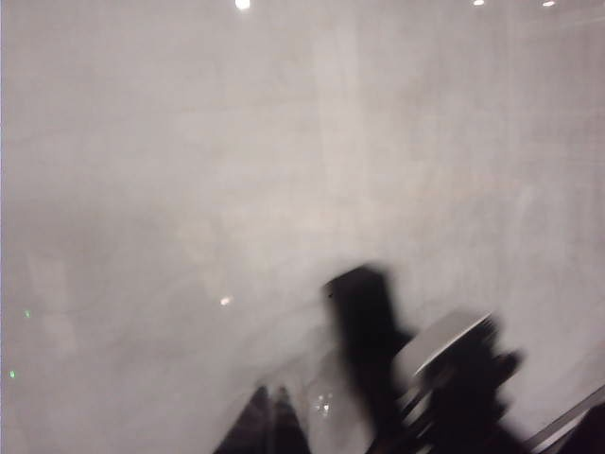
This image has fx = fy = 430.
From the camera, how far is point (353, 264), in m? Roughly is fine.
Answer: 0.37 m
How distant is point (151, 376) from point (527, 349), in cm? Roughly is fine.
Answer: 44 cm
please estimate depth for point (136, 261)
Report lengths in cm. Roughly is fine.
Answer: 28 cm
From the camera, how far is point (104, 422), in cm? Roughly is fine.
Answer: 29 cm
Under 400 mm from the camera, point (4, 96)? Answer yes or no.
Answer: yes
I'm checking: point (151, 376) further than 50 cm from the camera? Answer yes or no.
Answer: no
